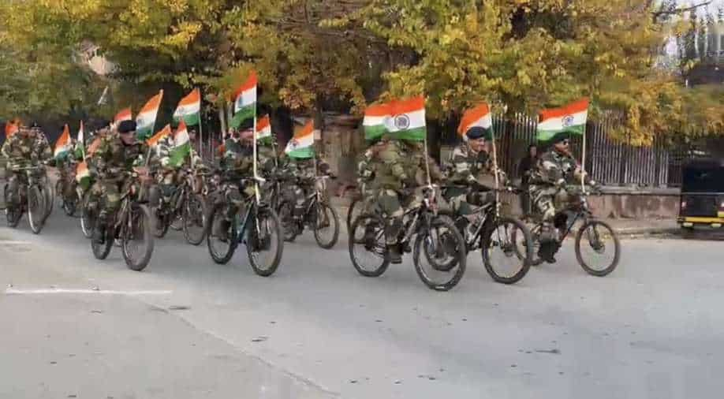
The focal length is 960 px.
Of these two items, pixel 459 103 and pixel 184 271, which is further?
pixel 459 103

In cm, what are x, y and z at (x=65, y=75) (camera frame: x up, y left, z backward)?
(345, 822, -2655)

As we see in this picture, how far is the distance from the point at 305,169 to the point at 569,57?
4.66 meters

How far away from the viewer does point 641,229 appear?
56.8 feet

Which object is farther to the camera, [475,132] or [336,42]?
[336,42]

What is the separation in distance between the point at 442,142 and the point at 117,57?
24.0 ft

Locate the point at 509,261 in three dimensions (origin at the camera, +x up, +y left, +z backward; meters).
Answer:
(-0.65, -1.55, -10.05)

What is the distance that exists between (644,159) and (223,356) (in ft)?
51.7

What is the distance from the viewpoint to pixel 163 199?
540 inches

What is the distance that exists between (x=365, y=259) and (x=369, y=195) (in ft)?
2.37

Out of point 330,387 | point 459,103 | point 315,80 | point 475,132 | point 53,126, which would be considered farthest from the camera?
point 53,126

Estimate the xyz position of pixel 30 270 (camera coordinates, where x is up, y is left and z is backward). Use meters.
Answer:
(-0.78, 3.62, -10.45)

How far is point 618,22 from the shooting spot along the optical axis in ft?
50.1

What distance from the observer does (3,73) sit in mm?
27641

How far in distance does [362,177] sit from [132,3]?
334 inches

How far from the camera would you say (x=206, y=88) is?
19.5m

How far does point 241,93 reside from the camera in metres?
11.4

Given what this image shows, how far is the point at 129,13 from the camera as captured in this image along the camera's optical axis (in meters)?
18.0

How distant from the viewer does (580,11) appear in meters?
15.2

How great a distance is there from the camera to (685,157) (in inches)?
823

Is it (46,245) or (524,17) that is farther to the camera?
(524,17)

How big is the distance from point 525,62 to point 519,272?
548cm

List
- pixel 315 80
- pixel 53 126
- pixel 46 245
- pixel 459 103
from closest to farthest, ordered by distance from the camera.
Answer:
pixel 46 245 → pixel 459 103 → pixel 315 80 → pixel 53 126
